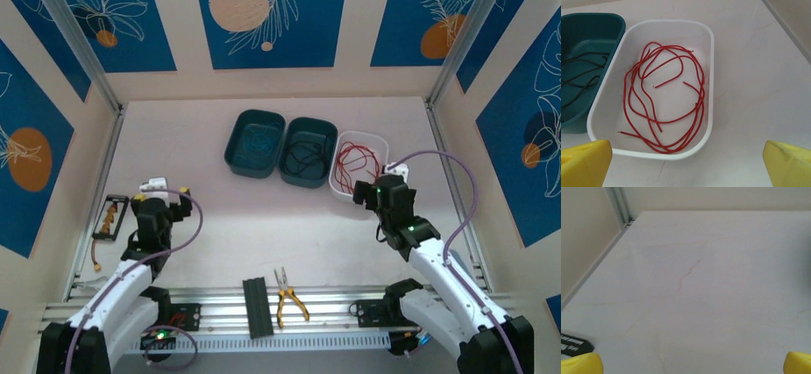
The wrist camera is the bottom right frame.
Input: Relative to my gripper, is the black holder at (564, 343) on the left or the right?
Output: Going by the photo, left.
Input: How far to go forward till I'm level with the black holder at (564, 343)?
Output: Estimated 108 mm.
